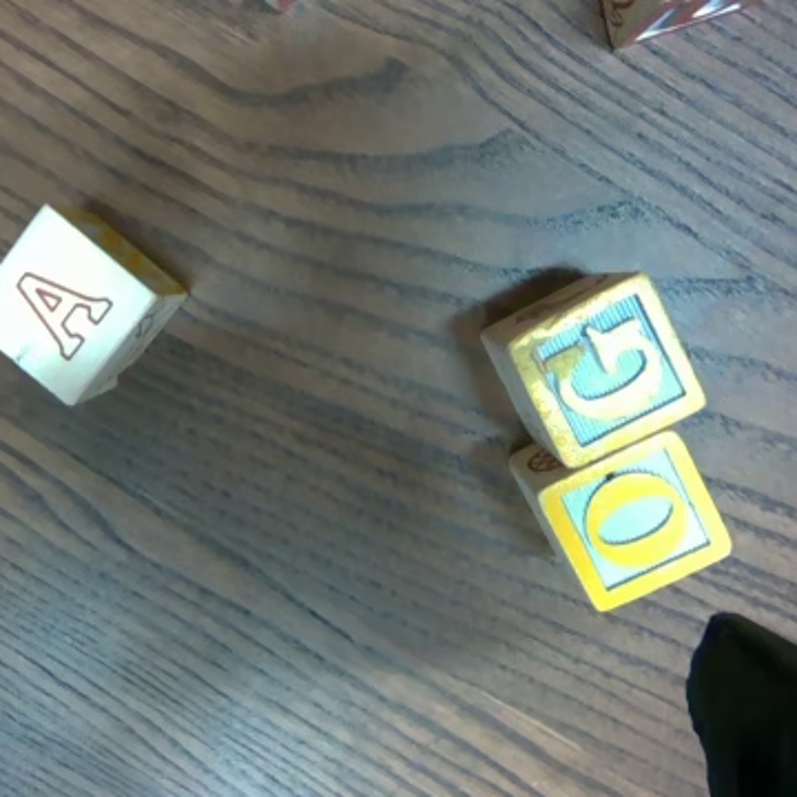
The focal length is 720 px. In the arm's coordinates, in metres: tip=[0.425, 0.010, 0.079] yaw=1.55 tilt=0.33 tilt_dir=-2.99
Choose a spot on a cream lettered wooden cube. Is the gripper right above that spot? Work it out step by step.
Cream lettered wooden cube: pixel (592, 361)
Where the gripper would land: (322, 491)
Offset right in the image ≈ 0.053 m
Offset up in the image ≈ 0.035 m
Image right, in the arm's axes = (cos(yaw), sin(yaw)) = (cos(1.55), sin(1.55)) = (0.021, 1.000)
Image up, in the arm's axes = (-sin(yaw), cos(yaw)) = (-1.000, 0.021)
Move = offset right × image right + offset up × image up = 0.053 × (0.021, 1.000) + 0.035 × (-1.000, 0.021) = (-0.034, 0.054) m
Goal = tip + move = (0.425, 0.010) + (-0.034, 0.054) = (0.391, 0.064) m
Length of the move = √((-0.034)² + 0.054²) = 0.064 m
Lined up (within 0.02 m)? 0.064 ≥ 0.02, so no
